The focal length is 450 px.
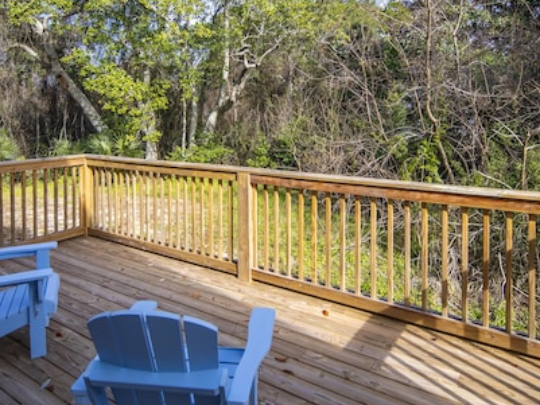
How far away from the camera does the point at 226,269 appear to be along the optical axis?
13.3 ft

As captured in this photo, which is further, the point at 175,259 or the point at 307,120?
the point at 307,120

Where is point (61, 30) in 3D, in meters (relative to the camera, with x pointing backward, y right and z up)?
(-10.36, -4.99, 4.13)

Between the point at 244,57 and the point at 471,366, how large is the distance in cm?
999

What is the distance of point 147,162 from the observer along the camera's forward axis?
4.51 meters

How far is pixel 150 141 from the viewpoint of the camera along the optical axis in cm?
1107

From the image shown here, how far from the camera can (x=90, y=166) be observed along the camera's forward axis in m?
5.11

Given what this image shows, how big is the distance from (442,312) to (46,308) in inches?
95.6

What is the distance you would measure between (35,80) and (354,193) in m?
11.6

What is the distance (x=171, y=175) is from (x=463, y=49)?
4194mm

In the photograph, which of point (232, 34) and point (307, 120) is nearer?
point (307, 120)

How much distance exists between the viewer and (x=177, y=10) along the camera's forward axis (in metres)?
9.93

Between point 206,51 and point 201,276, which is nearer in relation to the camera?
point 201,276

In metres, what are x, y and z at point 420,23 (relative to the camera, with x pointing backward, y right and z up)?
(-5.66, 1.94, 2.31)

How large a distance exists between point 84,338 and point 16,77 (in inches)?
424

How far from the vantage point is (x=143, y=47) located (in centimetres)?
1028

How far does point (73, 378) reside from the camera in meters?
2.37

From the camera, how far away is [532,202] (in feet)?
8.23

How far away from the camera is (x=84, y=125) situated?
12.8m

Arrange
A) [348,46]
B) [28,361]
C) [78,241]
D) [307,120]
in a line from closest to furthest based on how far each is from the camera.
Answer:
[28,361] → [78,241] → [348,46] → [307,120]

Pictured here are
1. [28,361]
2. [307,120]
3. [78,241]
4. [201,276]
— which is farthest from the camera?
[307,120]

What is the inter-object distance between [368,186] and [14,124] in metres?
10.9

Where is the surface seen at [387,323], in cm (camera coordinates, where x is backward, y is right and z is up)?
(-307, 78, -81)
